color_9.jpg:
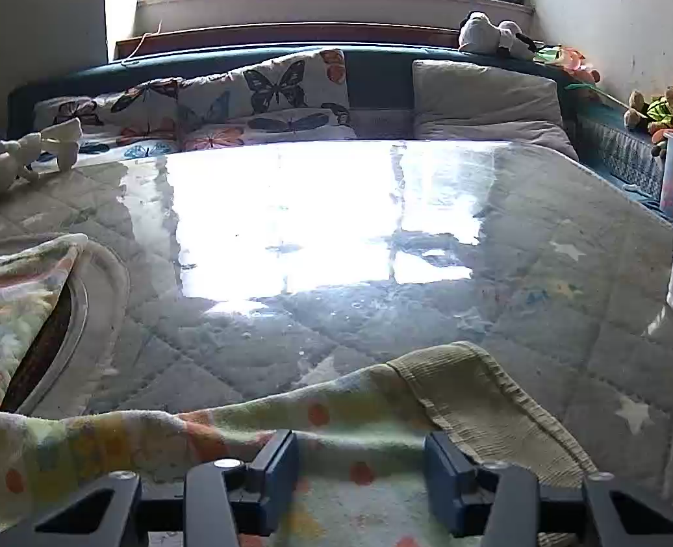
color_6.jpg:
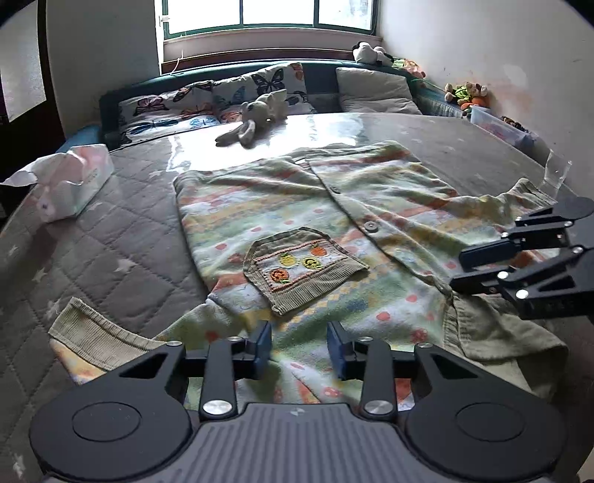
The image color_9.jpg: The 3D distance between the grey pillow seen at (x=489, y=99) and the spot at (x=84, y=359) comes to one hundred seventy-five centimetres.
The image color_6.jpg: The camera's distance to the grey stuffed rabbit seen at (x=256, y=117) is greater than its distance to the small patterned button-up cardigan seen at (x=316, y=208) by seventeen centimetres.
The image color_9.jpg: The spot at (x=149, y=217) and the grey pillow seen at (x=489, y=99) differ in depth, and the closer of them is the spot at (x=149, y=217).
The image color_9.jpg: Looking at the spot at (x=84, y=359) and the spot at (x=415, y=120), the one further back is the spot at (x=415, y=120).
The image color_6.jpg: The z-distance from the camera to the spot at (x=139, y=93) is one hundred twenty-three centimetres.
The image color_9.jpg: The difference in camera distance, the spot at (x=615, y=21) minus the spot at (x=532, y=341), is one hundred forty-four centimetres.
